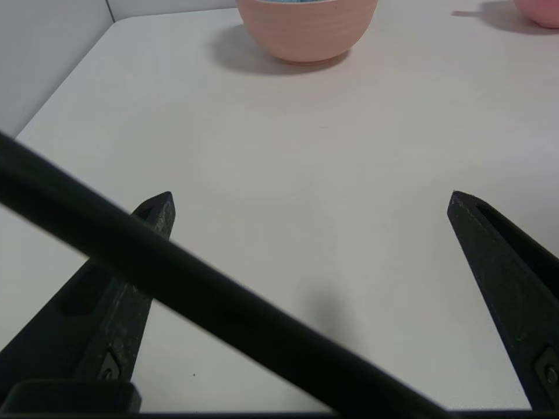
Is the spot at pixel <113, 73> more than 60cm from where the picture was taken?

no

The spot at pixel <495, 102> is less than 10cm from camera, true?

no

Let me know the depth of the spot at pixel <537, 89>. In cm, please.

approximately 33cm

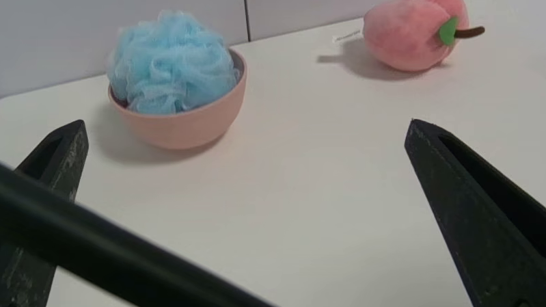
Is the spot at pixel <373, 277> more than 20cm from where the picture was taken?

yes

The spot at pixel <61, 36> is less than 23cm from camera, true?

no

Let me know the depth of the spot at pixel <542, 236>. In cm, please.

approximately 9cm

